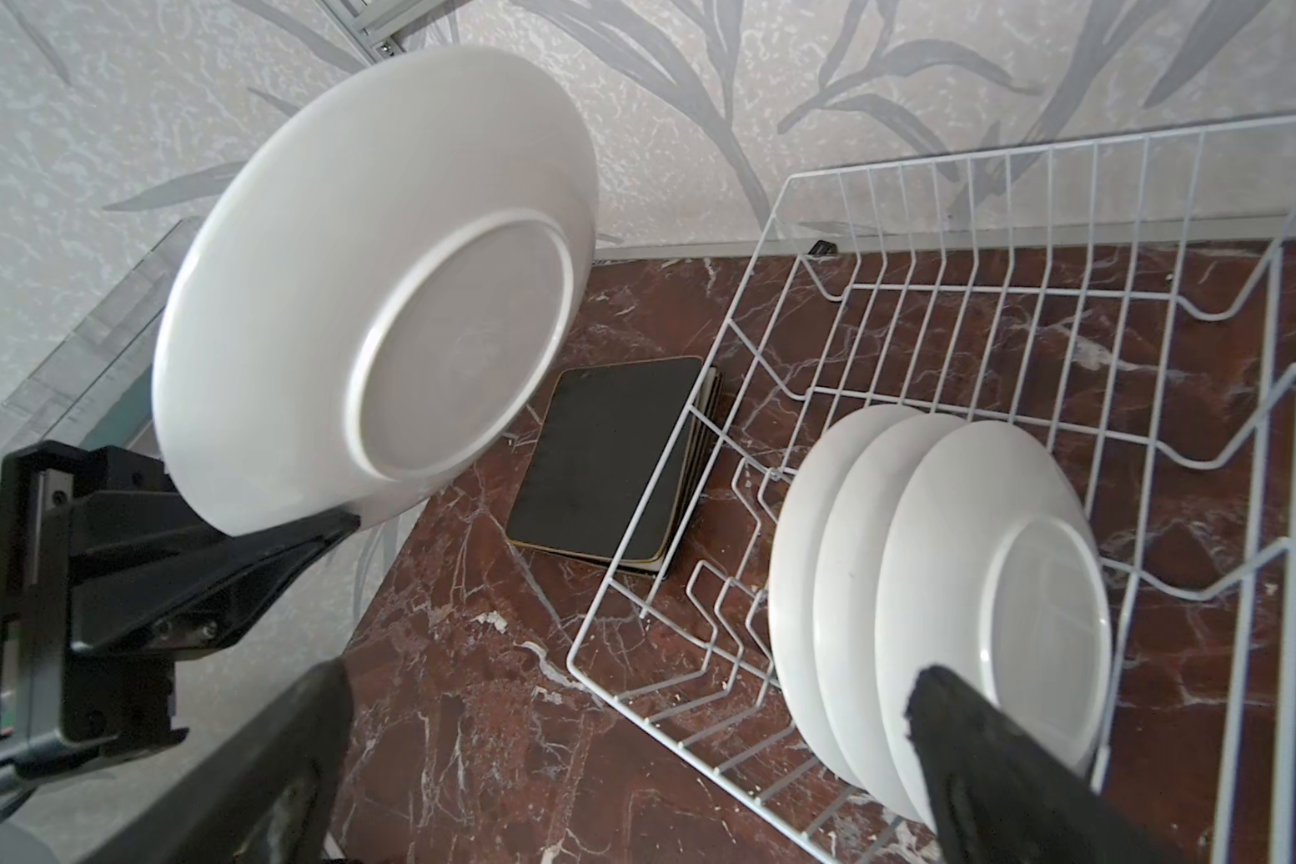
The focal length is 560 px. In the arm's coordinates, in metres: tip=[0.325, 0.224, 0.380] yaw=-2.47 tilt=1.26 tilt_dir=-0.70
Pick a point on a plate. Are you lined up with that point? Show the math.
Plate: at (851, 434)
Going straight down, the gripper lands at: (944, 845)
Gap right in the picture ~ 0.033 m (as if seen from straight overhead; perspective puts the point's pixel left of the landing spot)
Gap up in the picture ~ 0.156 m
Picture right, in the arm's axes = (cos(yaw), sin(yaw)) = (cos(-2.47), sin(-2.47)) = (-0.783, -0.622)
Picture up, in the arm's axes = (-sin(yaw), cos(yaw)) = (0.622, -0.783)
Move = gap right * picture right + gap up * picture up = 0.033 * (-0.783, -0.622) + 0.156 * (0.622, -0.783) = (0.071, -0.143) m
Goal = tip + move = (0.325, 0.224) + (0.071, -0.143) = (0.396, 0.081) m
Distance to move = sqrt(0.071**2 + (-0.143)**2) = 0.160 m
Lined up (within 0.02 m)? 0.160 >= 0.02, so no
